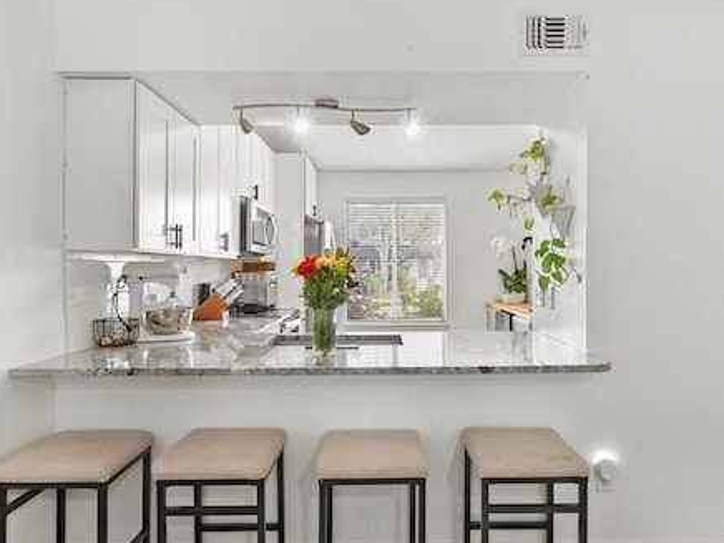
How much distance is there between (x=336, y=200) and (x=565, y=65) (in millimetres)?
4458

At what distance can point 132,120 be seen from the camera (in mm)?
2684

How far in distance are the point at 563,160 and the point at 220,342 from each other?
1.90 meters

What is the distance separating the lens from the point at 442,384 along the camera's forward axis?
2567 millimetres

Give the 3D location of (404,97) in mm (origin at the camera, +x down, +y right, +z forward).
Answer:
(-804, 199, 2878)

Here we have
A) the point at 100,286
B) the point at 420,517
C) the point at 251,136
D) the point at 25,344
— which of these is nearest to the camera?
the point at 420,517

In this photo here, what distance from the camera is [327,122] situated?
11.0 ft

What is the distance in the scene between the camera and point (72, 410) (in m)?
2.63

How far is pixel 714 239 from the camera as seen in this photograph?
2.55 m

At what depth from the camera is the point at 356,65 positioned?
2.57 metres

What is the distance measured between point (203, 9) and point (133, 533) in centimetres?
221

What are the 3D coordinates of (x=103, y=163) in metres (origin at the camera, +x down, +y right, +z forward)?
(-0.45, -1.09, 2.68)

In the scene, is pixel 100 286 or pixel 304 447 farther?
pixel 100 286

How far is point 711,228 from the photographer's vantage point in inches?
101

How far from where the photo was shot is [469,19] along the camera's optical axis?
2.54m

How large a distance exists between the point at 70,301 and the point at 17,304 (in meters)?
0.40

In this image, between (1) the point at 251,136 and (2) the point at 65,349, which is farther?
(1) the point at 251,136

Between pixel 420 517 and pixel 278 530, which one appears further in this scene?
pixel 278 530

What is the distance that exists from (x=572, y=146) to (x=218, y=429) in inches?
77.2

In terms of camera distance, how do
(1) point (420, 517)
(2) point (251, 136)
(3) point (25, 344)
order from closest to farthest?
(1) point (420, 517), (3) point (25, 344), (2) point (251, 136)

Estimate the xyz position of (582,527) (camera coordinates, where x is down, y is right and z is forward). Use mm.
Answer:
(880, 758, 2038)

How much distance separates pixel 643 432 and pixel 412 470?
115 centimetres

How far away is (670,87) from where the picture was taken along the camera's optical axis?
257 centimetres
